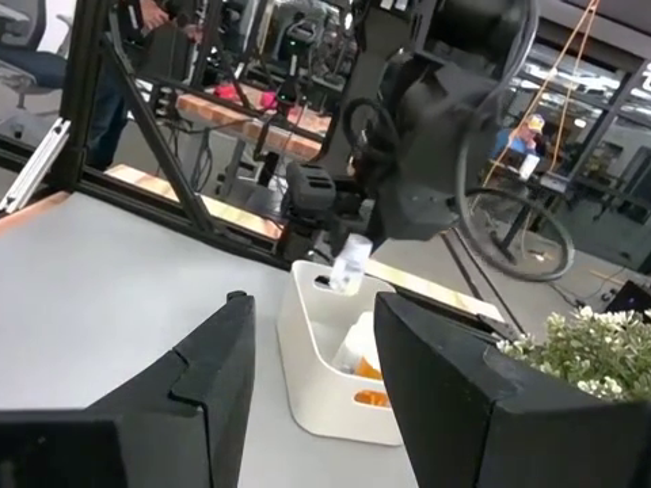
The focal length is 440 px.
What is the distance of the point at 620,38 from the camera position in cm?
407.2

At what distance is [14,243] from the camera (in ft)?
1.534

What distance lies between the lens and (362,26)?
1.781 feet

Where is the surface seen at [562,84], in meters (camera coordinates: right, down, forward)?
(2.170, -1.472, 4.248)

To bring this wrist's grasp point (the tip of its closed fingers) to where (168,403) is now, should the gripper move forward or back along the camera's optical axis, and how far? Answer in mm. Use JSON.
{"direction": "back", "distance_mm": 52}

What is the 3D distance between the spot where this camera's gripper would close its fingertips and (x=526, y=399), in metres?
0.055

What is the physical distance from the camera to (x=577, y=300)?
12.157ft

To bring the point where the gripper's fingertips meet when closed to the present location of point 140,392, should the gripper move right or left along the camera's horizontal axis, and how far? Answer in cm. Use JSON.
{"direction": "left", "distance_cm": 2.6}

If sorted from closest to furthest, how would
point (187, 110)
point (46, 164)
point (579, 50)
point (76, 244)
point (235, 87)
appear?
point (76, 244), point (46, 164), point (187, 110), point (235, 87), point (579, 50)

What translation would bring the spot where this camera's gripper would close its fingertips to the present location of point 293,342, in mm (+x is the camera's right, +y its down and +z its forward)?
(-33, 83, 341)

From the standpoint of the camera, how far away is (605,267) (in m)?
4.593

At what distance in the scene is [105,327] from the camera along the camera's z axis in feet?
1.356

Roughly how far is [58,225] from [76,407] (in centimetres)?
29.3

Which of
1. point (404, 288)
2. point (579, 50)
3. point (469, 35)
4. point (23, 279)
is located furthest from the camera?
point (579, 50)

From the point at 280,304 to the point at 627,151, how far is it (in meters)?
4.850

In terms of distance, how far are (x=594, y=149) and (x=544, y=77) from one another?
84.9 centimetres

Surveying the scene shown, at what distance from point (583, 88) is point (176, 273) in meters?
4.725

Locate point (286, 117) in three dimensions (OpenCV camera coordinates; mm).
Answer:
(-153, -489, 1691)

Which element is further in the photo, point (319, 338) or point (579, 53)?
point (579, 53)

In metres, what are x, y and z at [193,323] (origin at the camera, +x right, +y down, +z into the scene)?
(-0.146, 0.087, 0.472)

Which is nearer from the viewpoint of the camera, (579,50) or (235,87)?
(235,87)

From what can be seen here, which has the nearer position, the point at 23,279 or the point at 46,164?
the point at 23,279

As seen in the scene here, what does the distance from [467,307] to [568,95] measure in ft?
14.061

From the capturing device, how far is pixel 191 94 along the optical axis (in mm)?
1669

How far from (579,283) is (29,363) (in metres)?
4.540

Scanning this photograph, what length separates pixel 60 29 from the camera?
274.8 centimetres

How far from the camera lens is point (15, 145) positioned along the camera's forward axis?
2.101 feet
